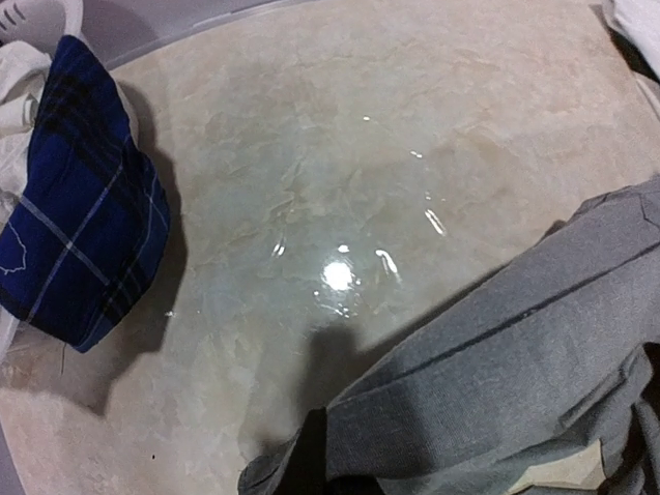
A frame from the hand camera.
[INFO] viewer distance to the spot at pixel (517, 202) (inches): 10.5
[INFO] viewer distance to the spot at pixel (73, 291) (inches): 5.4
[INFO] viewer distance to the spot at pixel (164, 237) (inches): 9.0
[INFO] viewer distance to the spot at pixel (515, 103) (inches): 11.1
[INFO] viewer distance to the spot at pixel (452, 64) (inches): 11.4
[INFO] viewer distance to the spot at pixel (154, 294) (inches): 10.1
